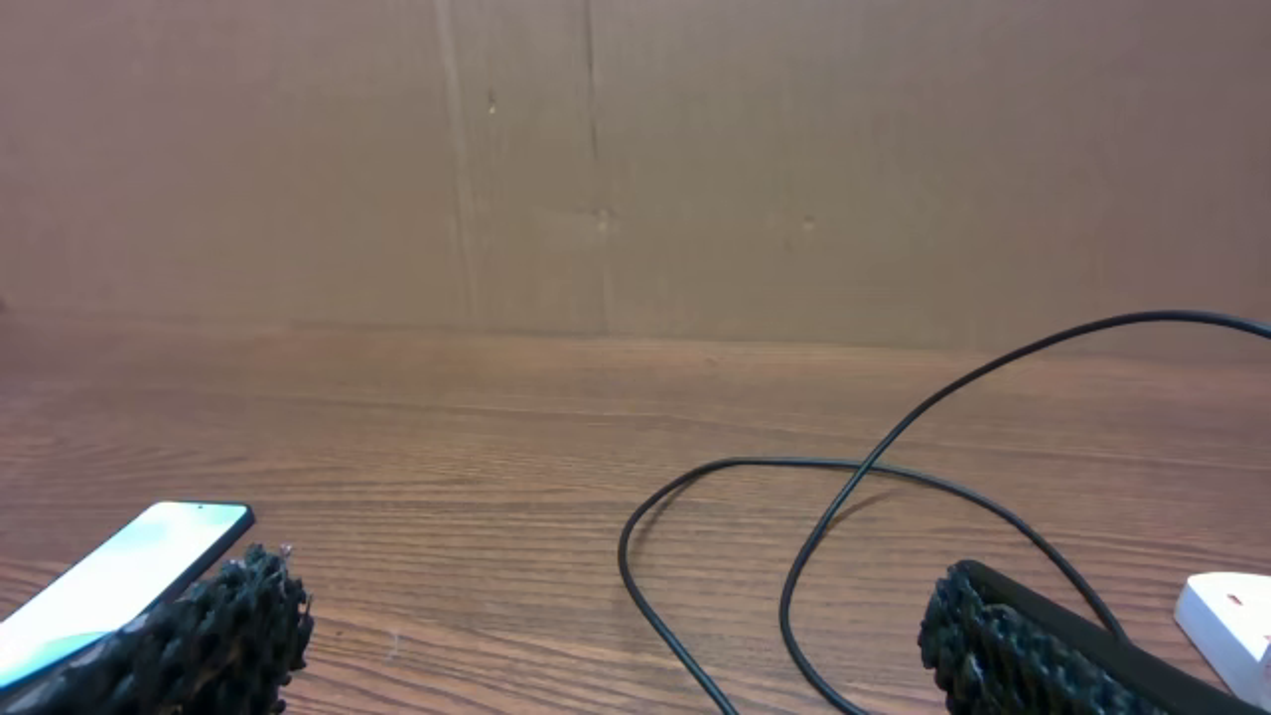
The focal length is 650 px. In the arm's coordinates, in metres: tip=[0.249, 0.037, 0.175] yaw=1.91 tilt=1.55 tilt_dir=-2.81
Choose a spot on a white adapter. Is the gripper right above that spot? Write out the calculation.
White adapter: pixel (1224, 602)
Spot straight below the gripper: below the picture
Offset right in the picture ≈ 0.259 m
Offset up in the picture ≈ 0.141 m
Picture right, in the arm's axes = (cos(yaw), sin(yaw)) = (cos(1.91), sin(1.91)) = (-0.333, 0.943)
Picture up, in the arm's axes = (-sin(yaw), cos(yaw)) = (-0.943, -0.333)
Move = offset right × picture right + offset up × picture up = 0.259 × (-0.333, 0.943) + 0.141 × (-0.943, -0.333) = (-0.219, 0.197) m
Goal = tip + move = (0.249, 0.037) + (-0.219, 0.197) = (0.030, 0.234) m
Distance to move = √((-0.219)² + 0.197²) = 0.295 m
Lined up (within 0.02 m)? 0.295 ≥ 0.02, so no
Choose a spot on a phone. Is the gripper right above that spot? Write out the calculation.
Phone: pixel (143, 567)
Spot straight below the gripper: below the picture
Offset right in the picture ≈ -0.298 m
Offset up in the picture ≈ 0.216 m
Picture right, in the arm's axes = (cos(yaw), sin(yaw)) = (cos(1.91), sin(1.91)) = (-0.333, 0.943)
Picture up, in the arm's axes = (-sin(yaw), cos(yaw)) = (-0.943, -0.333)
Move = offset right × picture right + offset up × picture up = -0.298 × (-0.333, 0.943) + 0.216 × (-0.943, -0.333) = (-0.104, -0.353) m
Goal = tip + move = (0.249, 0.037) + (-0.104, -0.353) = (0.145, -0.316) m
Distance to move = √((-0.104)² + (-0.353)²) = 0.368 m
Lined up (within 0.02 m)? 0.368 ≥ 0.02, so no
